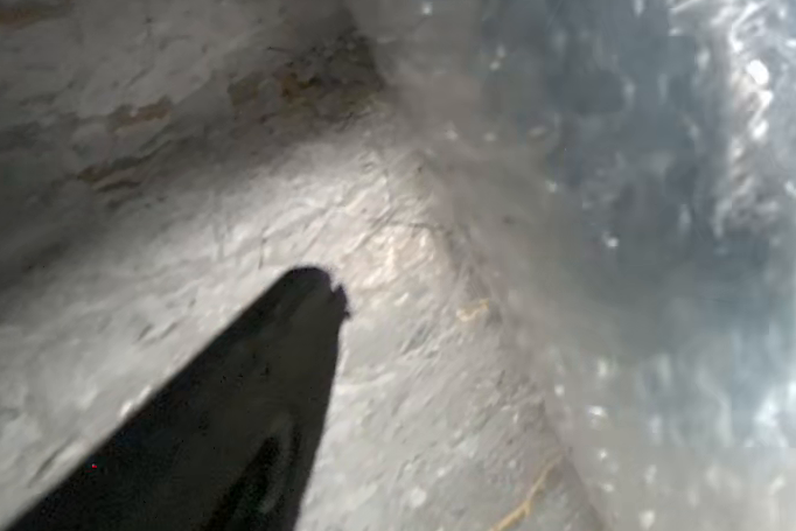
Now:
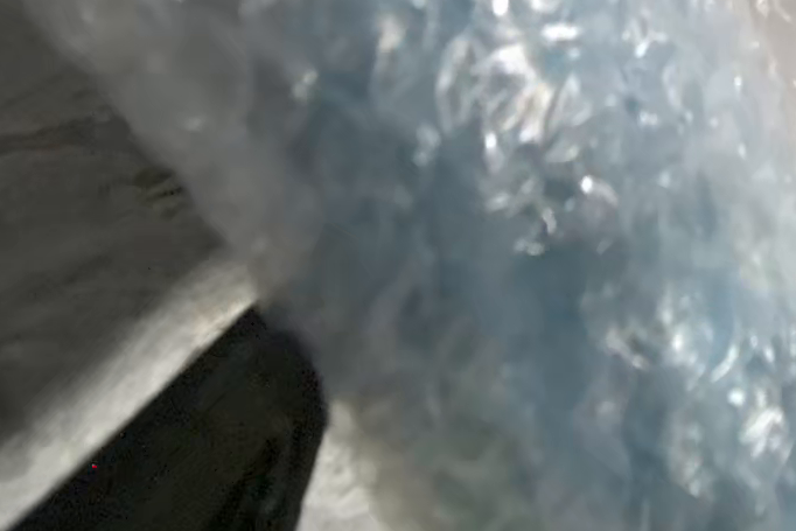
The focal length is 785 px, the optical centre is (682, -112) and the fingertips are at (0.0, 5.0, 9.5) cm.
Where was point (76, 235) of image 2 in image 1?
[29, 228]
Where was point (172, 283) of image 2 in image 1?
[122, 269]
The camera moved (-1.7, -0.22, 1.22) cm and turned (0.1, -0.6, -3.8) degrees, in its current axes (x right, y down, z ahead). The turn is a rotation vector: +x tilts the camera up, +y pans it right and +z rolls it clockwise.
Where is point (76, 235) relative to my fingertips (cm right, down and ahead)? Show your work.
Same point in image 1: (29, 228)
Lens distortion: small
With the camera's turn undone = (29, 228) rotated by (-0.1, 0.6, 3.8) degrees = (21, 183)
Parallax in x = 21 - 76 = -55 px
Pixels from centre = 21 - 682 = -661 px
Depth = (focal length · move right - pixels from centre · move ahead) / parallax = (785 · (-1.7) - (-661) · 1.22) / (-55) = (-1334.5 - (-806.42)) / (-55) = -528.08 / (-55) = 9.6 cm
Right of the camera ≈ -7.5 cm
Down from the camera ≈ 4.0 cm
Offset = (right, down, depth) - fingertips = (-7.5, 4.0, 9.6) - (0.0, 5.0, 9.5) = (-7.5, -1.0, 0.1) cm
Is that point where the fingertips would close? no
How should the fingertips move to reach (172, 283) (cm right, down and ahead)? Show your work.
Same point in image 1: (122, 269)
Lens distortion: small
With the camera's turn undone = (122, 269) rotated by (-0.1, 0.6, 3.8) degrees = (110, 230)
Parallax in x = 110 - 172 = -62 px
Pixels from centre = 110 - 682 = -572 px
Depth = (focal length · move right - pixels from centre · move ahead) / parallax = (785 · (-1.7) - (-572) · 1.22) / (-62) = (-1334.5 - (-697.84)) / (-62) = -636.66 / (-62) = 10.3 cm
Right of the camera ≈ -6.7 cm
Down from the camera ≈ 4.8 cm
Offset = (right, down, depth) - fingertips = (-6.7, 4.8, 10.3) - (0.0, 5.0, 9.5) = (-6.7, -0.2, 0.8) cm
Is that point where the fingertips would close? no
